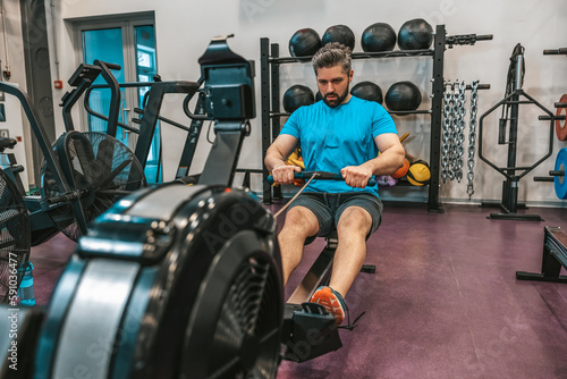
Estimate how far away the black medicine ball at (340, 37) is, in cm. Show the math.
Endpoints: (321, 38), (355, 38)
Actual size ~ 34.1 cm
Size in pixels = 355 - 321 = 34 px
Focal length ~ 420 px
Depth = focal length * actual size / size in pixels = 420 * 34.1 / 34 = 421.2 cm
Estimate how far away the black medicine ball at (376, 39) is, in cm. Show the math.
Endpoints: (361, 37), (396, 37)
Actual size ~ 35.0 cm
Size in pixels = 396 - 361 = 35 px
Depth = focal length * actual size / size in pixels = 420 * 35.0 / 35 = 420.0 cm
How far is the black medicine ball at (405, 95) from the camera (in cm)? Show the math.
Endpoints: (384, 98), (422, 97)
Actual size ~ 37.2 cm
Size in pixels = sqrt((422 - 384)**2 + (98 - 97)**2) = 38 px
Depth = focal length * actual size / size in pixels = 420 * 37.2 / 38 = 411.2 cm
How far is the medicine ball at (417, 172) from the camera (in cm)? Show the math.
Endpoints: (418, 159), (418, 186)
Actual size ~ 27.5 cm
Size in pixels = 186 - 159 = 27 px
Depth = focal length * actual size / size in pixels = 420 * 27.5 / 27 = 427.8 cm
